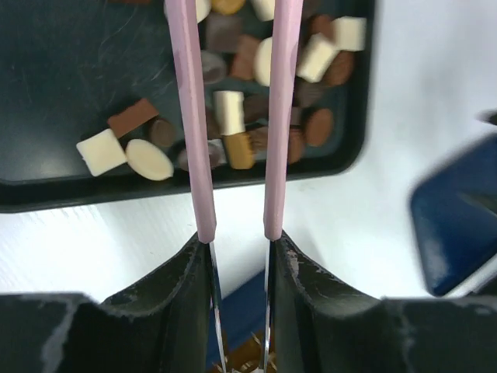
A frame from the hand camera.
If a robot asked for the item further right, in the camera's view, chose wrongly, which did it take, the chocolate at (124, 122) or the tweezers at (284, 47)?
Answer:
the chocolate
Camera's view: is rightward or leftward the way to push the chocolate at (124, 122) so it ends up touching the tweezers at (284, 47)?
Answer:
rightward
If the camera may only move in a straight line, which of the tweezers at (284, 47) or the chocolate at (124, 122) is the shorter trip to bump?
Answer:
the tweezers
Hit the black tray at (30, 66) from its left side, as seen in the image: would it move toward the picture's middle?
Answer:
yes
If the image were rotated 180 degrees, which side would the black tray at (30, 66) be on, left or right?
Answer:
right
